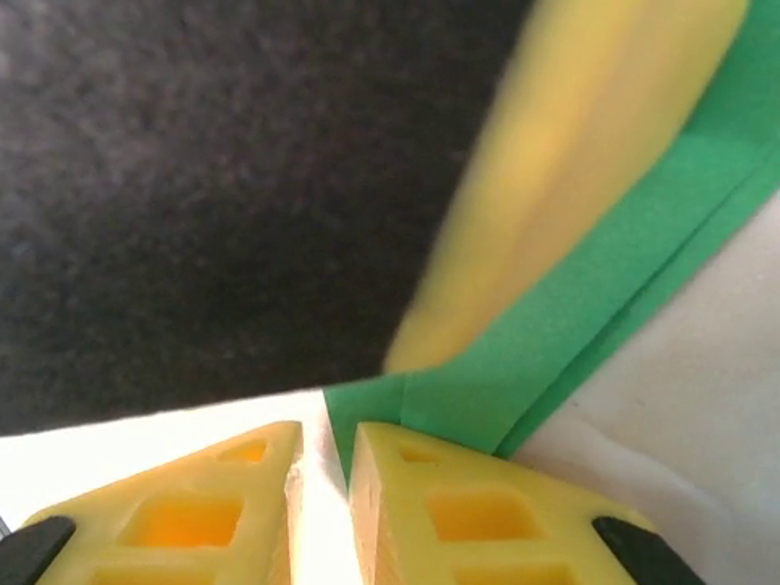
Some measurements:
Query: To grab the green sheet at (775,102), do I steer left or right?
Result: Right for the green sheet.
Query: on the wrist cam picture how far up or down is the green sheet from where the fingers aim
Roughly is fine.
Result: Target offset 6 centimetres up.
